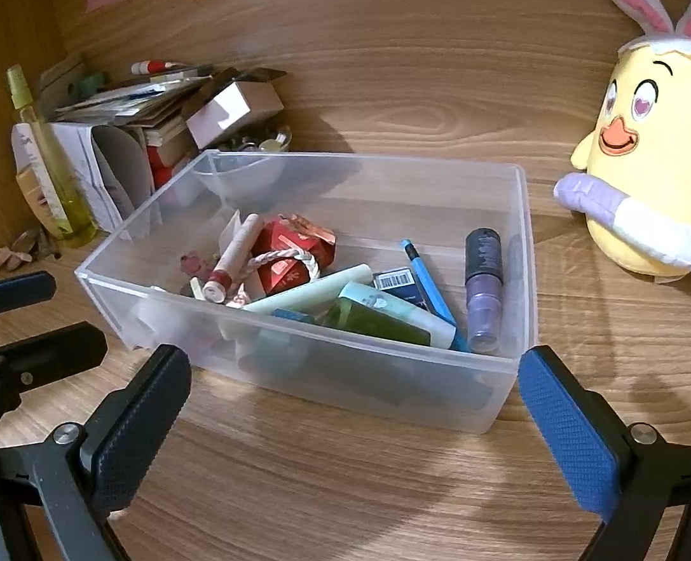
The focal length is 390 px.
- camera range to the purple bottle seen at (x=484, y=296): 9.0 inches.
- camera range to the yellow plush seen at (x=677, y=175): 6.5 inches.
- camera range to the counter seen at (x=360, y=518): 6.5 inches.
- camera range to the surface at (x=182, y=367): 4.1 inches.
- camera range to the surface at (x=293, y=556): 6.0 inches.
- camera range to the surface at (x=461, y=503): 6.4 inches.
